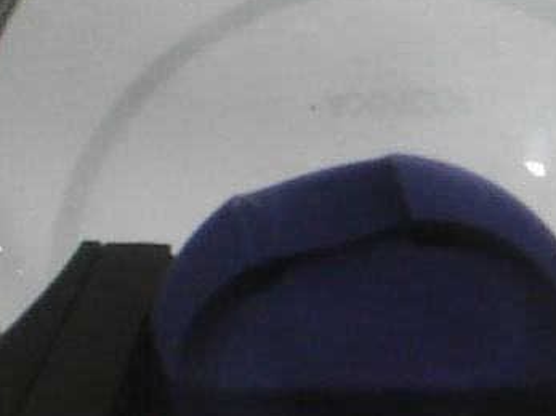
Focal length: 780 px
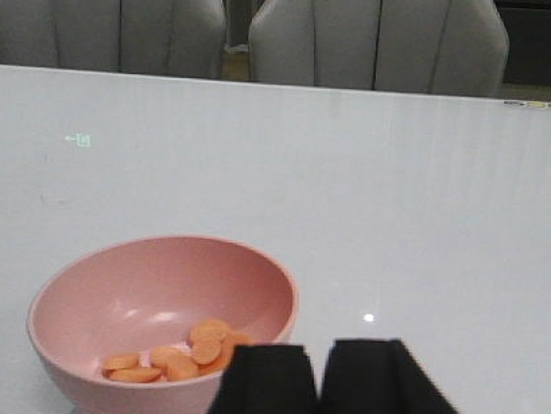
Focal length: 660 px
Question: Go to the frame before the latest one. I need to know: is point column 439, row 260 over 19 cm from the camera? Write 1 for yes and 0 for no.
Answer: 0

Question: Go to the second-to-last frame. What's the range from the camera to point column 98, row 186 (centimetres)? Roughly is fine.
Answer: 20

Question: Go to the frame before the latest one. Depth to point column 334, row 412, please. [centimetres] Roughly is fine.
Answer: 9

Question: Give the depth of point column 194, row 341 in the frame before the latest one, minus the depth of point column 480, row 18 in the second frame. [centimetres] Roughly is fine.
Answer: -112

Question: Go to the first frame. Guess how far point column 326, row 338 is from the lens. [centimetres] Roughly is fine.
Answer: 9

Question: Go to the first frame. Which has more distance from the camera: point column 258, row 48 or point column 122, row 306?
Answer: point column 258, row 48

